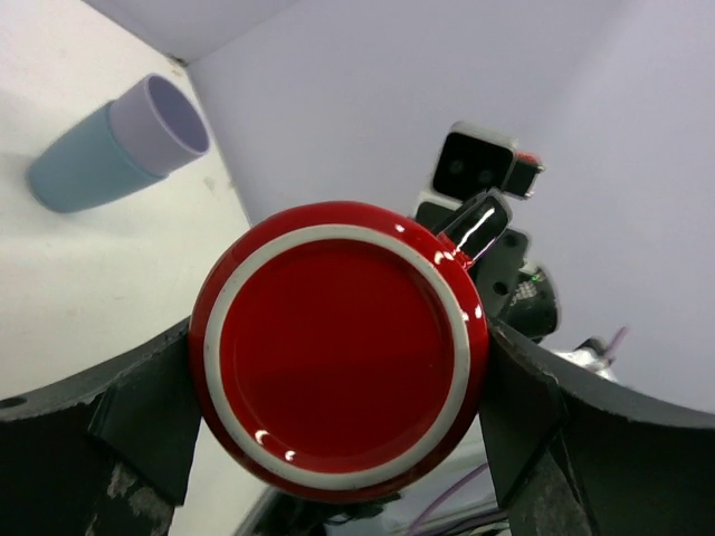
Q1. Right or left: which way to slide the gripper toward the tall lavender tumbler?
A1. Left.

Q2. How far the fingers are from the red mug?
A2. 3.3 cm.

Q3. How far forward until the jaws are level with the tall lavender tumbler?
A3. 24.4 cm.

